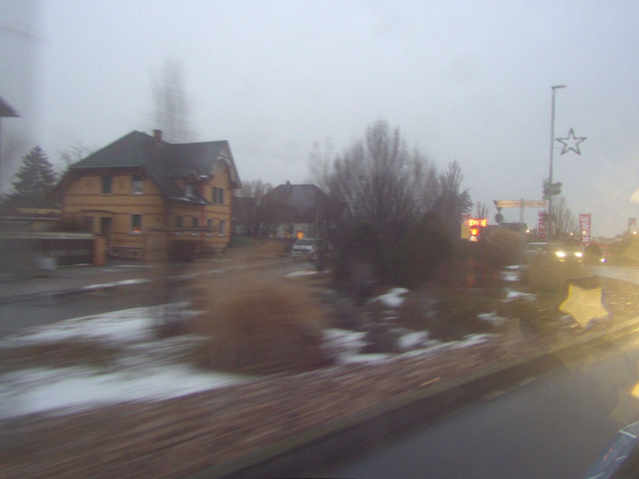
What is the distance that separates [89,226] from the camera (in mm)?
24333

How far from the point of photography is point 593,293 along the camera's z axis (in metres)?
9.98

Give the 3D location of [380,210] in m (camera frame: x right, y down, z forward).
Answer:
(2.81, -1.27, 18.36)

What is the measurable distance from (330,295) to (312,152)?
9.20 m

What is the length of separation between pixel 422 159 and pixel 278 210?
89.4 feet

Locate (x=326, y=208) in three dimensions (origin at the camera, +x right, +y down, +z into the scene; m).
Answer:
(0.36, -1.49, 19.55)

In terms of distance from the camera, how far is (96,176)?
1196 inches

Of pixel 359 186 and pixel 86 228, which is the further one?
pixel 86 228

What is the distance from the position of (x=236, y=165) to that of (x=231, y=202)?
737 centimetres

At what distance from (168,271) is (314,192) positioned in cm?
1170

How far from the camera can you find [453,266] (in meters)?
9.33

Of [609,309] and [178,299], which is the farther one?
[609,309]

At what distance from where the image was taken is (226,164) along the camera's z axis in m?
36.6

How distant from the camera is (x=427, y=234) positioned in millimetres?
11728

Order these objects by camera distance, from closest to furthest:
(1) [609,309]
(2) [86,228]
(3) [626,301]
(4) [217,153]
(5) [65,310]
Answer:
(1) [609,309], (3) [626,301], (5) [65,310], (2) [86,228], (4) [217,153]

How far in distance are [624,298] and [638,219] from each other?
61826mm

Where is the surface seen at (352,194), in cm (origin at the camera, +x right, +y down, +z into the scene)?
(166, -219, 1975)

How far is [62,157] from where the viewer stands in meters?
40.2

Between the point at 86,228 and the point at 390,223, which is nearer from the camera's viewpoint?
the point at 390,223

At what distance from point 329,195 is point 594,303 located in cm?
1094

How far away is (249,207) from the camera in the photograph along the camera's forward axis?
42801mm

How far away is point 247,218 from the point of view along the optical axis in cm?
4227

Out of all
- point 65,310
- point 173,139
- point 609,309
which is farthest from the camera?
point 65,310
